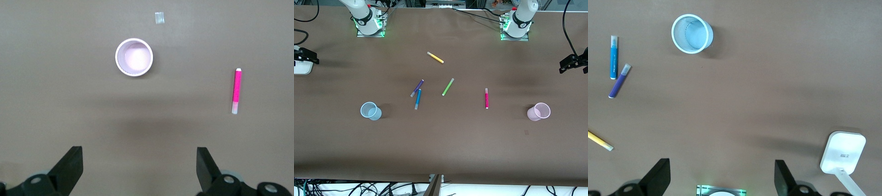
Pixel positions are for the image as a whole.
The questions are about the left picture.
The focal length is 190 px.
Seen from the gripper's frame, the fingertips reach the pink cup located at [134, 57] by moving 1.6 in to the left, 3.4 in up and 15.0 in forward.
